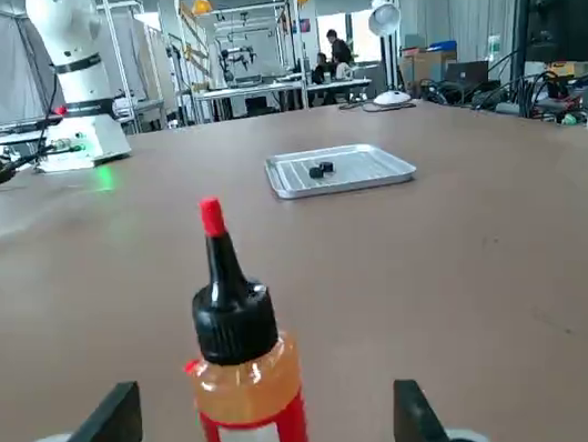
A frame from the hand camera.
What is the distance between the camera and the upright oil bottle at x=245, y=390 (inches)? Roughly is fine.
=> 4
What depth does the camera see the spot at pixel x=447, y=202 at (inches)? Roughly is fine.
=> 19
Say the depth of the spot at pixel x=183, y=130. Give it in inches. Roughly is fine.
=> 65
